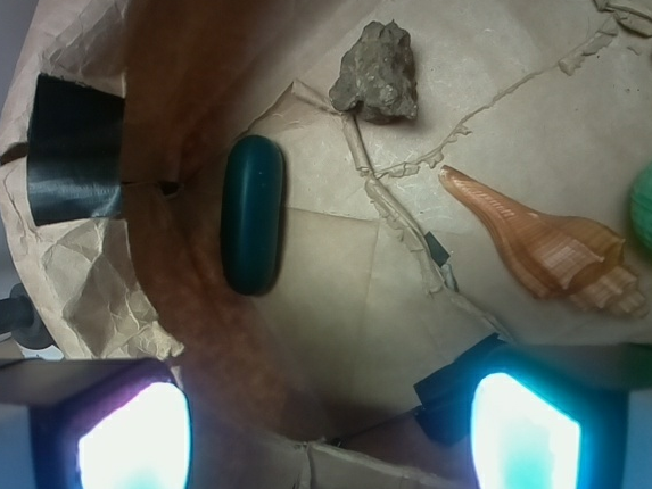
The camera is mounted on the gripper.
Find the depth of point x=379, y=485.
112mm

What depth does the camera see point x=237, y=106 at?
173mm

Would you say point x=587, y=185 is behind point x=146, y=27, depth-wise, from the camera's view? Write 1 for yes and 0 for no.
1

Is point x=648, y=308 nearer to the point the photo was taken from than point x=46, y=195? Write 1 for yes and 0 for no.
0

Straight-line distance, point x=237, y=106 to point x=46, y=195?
101mm

